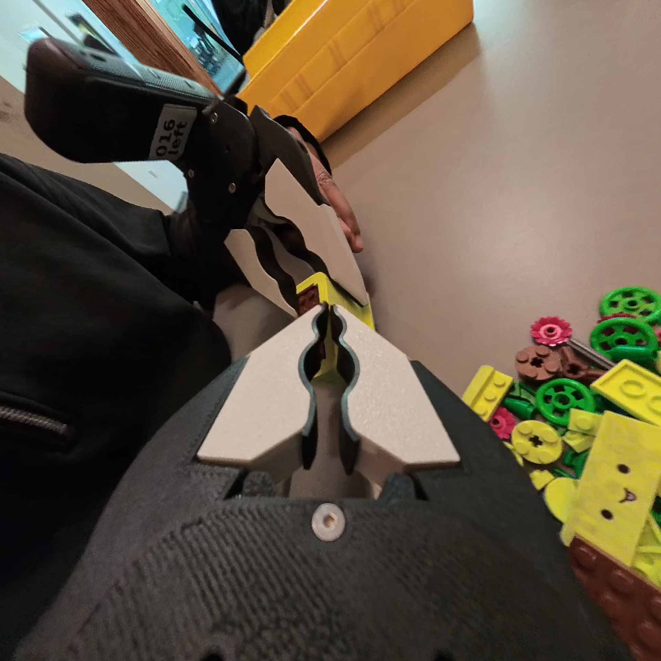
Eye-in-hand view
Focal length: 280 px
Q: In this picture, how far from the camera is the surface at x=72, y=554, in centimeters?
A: 16.0 centimeters
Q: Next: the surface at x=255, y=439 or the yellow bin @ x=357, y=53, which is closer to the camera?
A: The surface at x=255, y=439
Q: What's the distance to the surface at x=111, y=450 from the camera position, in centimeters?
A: 19.3 centimeters
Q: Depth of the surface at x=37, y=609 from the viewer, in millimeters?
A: 143 millimeters
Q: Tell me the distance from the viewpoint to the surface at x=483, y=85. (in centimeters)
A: 23.7 centimeters
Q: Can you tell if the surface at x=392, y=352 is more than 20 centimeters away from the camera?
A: No
